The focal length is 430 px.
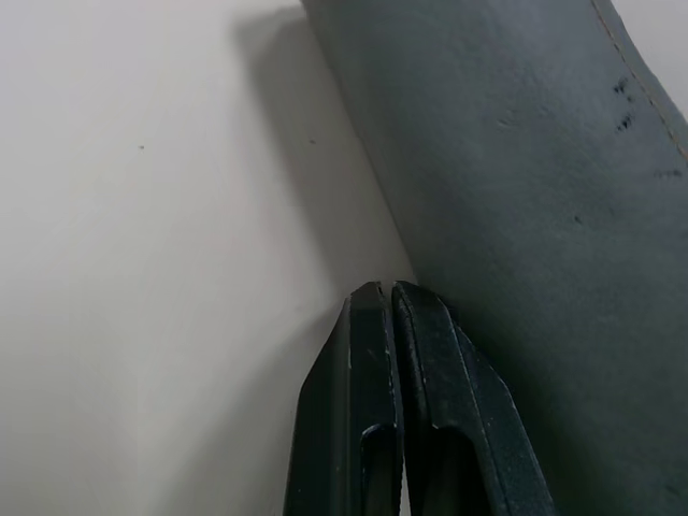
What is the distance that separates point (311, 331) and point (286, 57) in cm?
7.8

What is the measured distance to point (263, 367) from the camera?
0.096m

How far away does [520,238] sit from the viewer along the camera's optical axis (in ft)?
0.254

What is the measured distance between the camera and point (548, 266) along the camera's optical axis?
7.5 cm

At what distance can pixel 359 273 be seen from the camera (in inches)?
4.09

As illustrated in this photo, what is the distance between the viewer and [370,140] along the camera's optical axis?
0.315 ft

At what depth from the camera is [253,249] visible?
10.5 cm

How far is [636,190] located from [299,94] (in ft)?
0.278

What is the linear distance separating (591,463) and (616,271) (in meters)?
0.032

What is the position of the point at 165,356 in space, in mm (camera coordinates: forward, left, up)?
(92, 39, -21)

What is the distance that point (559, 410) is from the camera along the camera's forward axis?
6.7cm

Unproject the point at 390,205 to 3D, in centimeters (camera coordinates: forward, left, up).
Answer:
(9.6, -1.0, 1.2)

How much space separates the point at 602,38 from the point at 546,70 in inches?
0.46

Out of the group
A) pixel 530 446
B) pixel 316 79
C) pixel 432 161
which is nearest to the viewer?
pixel 530 446

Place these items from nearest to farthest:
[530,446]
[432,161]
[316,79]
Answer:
[530,446] < [432,161] < [316,79]

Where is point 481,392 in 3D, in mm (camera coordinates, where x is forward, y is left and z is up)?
(67, -22, -21)

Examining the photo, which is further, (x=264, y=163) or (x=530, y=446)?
(x=264, y=163)

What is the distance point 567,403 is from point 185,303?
0.259 feet

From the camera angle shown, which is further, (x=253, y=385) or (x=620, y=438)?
(x=253, y=385)

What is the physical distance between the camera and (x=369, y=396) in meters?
0.069

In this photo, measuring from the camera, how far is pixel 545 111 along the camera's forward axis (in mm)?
79

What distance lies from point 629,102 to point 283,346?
0.274 ft

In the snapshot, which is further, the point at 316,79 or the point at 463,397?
the point at 316,79
